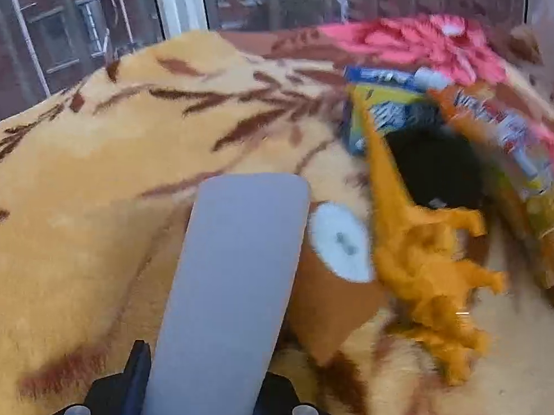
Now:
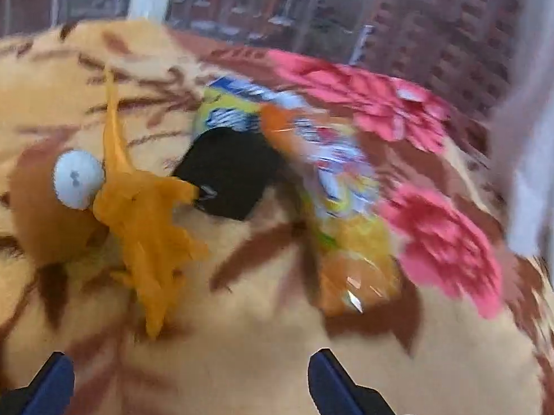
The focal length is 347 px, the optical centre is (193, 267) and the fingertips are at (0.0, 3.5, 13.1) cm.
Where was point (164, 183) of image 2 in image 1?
[453, 217]
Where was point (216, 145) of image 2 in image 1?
[422, 152]
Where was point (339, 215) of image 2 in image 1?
[536, 189]
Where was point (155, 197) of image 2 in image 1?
[449, 234]
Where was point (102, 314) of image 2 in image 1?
[402, 385]
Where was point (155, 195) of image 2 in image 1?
[448, 232]
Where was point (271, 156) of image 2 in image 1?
[468, 148]
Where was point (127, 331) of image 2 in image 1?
[430, 390]
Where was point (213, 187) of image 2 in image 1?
[441, 198]
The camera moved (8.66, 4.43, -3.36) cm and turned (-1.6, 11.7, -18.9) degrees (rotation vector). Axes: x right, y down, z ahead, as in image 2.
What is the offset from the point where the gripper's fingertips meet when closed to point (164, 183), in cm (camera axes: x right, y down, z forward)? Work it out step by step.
In image 1: (453, 217)
Lens distortion: too large to triangulate
Depth by eye ≈ 15.0 cm
Right of the camera = (x - centre x) · depth / focal length = (164 - 193) · 15.0 / 347 = -1.3 cm
Down from the camera = (y - centre y) · depth / focal length = (183 - 267) · 15.0 / 347 = -3.6 cm
From the fingertips = (right, down, depth) - fingertips = (-1.3, -3.6, 15.0) - (0.0, 3.5, 13.1) = (-1.3, -7.1, 1.9) cm
Is that point where the fingertips would close? no
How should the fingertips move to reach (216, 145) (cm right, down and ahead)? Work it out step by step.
In image 1: (422, 152)
Lens distortion: too large to triangulate
Depth by eye ≈ 20.0 cm
Right of the camera ≈ 1.4 cm
Down from the camera ≈ -7.4 cm
From the fingertips = (right, down, depth) - fingertips = (1.4, -7.4, 20.0) - (0.0, 3.5, 13.1) = (1.4, -10.9, 6.9) cm
Is that point where the fingertips would close? no
